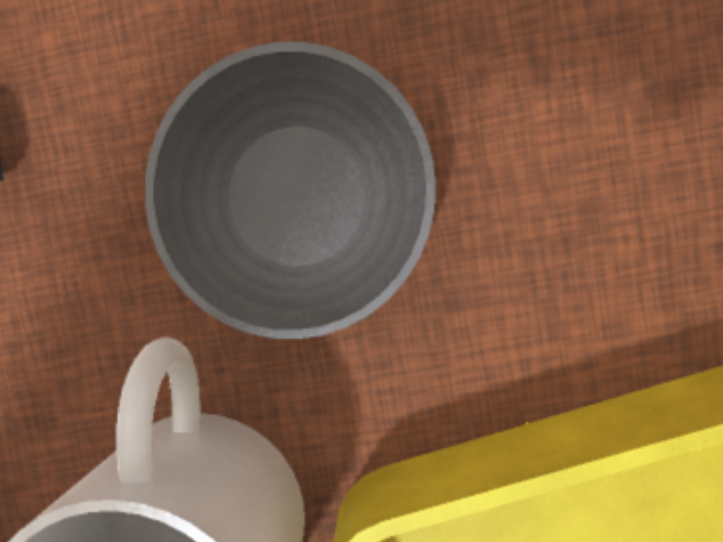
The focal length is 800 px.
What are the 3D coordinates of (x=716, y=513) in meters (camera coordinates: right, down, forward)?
(0.128, 0.088, 0.299)

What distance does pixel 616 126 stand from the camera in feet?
0.969

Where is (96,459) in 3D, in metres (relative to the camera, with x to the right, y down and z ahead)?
(-0.105, 0.075, 0.307)

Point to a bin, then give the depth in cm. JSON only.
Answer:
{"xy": [700, 525], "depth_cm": 29.9}

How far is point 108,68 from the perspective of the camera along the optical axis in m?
0.299

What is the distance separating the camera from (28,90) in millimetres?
300

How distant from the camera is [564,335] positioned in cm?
30.0

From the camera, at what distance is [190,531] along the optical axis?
8.02 inches

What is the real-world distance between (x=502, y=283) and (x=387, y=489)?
0.085 m

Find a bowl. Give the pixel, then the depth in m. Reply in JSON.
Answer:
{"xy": [289, 190], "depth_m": 0.296}

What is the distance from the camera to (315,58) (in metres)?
0.268

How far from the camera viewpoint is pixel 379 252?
0.286 meters

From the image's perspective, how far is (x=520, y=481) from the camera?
24.5 centimetres

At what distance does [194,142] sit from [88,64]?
5.6cm
